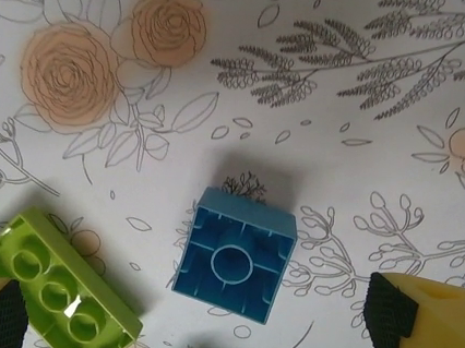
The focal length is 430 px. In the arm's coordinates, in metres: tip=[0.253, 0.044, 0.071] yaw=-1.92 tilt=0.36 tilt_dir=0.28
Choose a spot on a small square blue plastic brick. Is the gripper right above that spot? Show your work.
Small square blue plastic brick: at (234, 253)
Where the gripper would land: (225, 217)
Error right in the picture ≈ 0.004 m
Error up in the picture ≈ -0.013 m
Picture right, in the arm's axes = (cos(yaw), sin(yaw)) = (cos(-1.92), sin(-1.92)) = (-0.342, -0.940)
Picture up, in the arm's axes = (-sin(yaw), cos(yaw)) = (0.940, -0.342)
Move = error right * picture right + error up * picture up = 0.004 * (-0.342, -0.940) + (-0.013) * (0.940, -0.342) = (-0.014, 0.001) m
Target = tip + move = (0.253, 0.044) + (-0.014, 0.001) = (0.239, 0.045) m
Distance to move = sqrt((-0.014)^2 + 0.001^2) = 0.014 m
Lined up (within 0.02 m)? 0.014 < 0.02, so yes
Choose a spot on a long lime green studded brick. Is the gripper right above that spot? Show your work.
Long lime green studded brick: at (72, 290)
Where the gripper would land: (225, 217)
Error right in the picture ≈ -0.059 m
Error up in the picture ≈ -0.034 m
Picture right, in the arm's axes = (cos(yaw), sin(yaw)) = (cos(-1.92), sin(-1.92)) = (-0.342, -0.940)
Picture up, in the arm's axes = (-sin(yaw), cos(yaw)) = (0.940, -0.342)
Move = error right * picture right + error up * picture up = -0.059 * (-0.342, -0.940) + (-0.034) * (0.940, -0.342) = (-0.012, 0.067) m
Target = tip + move = (0.253, 0.044) + (-0.012, 0.067) = (0.241, 0.111) m
Distance to move = sqrt((-0.012)^2 + 0.067^2) = 0.068 m
Lined up (within 0.02 m)? 0.068 >= 0.02, so no
